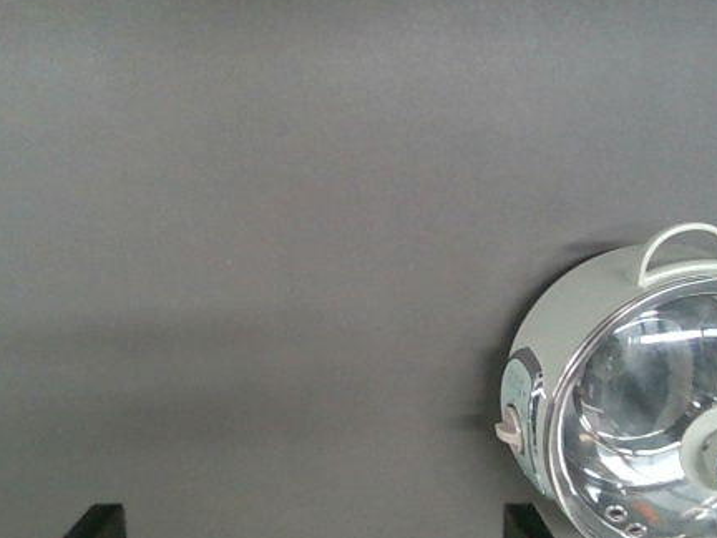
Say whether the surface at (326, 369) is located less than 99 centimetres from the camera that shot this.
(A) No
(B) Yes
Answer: B
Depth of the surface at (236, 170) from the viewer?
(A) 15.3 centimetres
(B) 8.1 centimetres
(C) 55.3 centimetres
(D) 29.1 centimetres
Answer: C
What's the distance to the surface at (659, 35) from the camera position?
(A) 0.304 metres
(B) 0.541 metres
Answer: B
